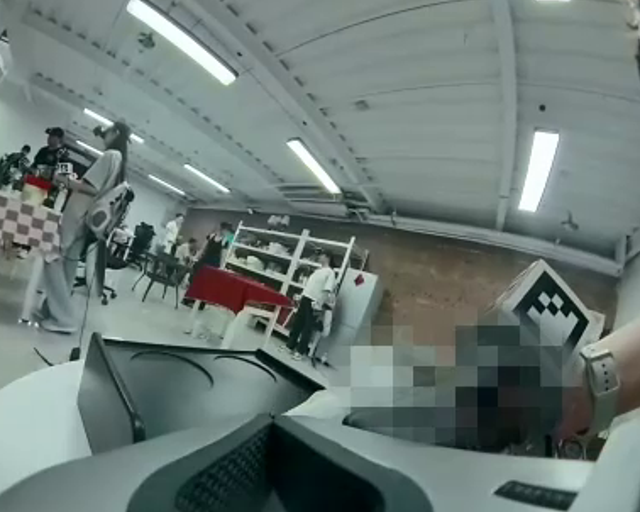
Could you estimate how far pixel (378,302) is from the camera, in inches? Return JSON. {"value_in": 170.3}
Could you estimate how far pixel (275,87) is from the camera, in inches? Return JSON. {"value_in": 96.1}
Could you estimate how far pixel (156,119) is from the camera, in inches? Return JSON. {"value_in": 151.4}
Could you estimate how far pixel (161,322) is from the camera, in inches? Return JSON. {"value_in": 100.1}
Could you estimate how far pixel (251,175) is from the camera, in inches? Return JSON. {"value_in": 195.9}
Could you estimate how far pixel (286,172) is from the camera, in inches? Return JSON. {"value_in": 189.6}
